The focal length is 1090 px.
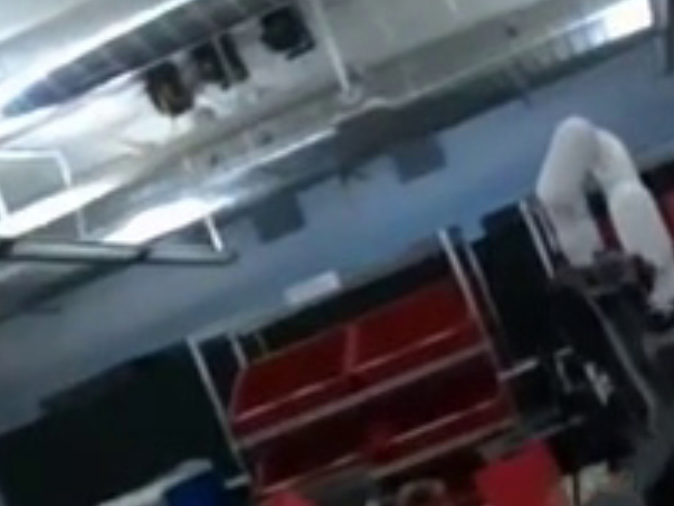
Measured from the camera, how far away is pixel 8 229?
16.579 ft

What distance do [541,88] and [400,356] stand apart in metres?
1.519

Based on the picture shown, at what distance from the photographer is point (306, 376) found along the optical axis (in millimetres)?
4061

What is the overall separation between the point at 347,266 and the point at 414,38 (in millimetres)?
998

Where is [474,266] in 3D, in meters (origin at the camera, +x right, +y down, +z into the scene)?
(0.507, 0.048, 3.964)

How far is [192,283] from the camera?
16.090 feet

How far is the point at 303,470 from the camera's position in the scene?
13.157ft

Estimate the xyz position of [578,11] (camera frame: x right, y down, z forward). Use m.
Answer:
(1.037, -1.035, 4.642)

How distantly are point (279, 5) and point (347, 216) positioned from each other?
90.0cm

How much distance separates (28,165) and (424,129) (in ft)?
5.530

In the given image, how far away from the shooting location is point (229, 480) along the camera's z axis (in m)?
4.203

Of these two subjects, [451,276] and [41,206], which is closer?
[451,276]

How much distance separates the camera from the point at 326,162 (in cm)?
489.9

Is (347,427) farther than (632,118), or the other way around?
(632,118)

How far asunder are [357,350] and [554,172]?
1901 millimetres

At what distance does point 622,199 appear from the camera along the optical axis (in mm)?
2195

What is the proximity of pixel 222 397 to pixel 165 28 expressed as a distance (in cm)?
143.9

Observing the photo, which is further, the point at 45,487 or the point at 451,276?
the point at 45,487

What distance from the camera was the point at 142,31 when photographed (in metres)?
4.458

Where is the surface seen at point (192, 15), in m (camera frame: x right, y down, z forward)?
(-0.508, -0.894, 4.452)

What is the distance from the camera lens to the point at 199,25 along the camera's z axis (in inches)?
177.94
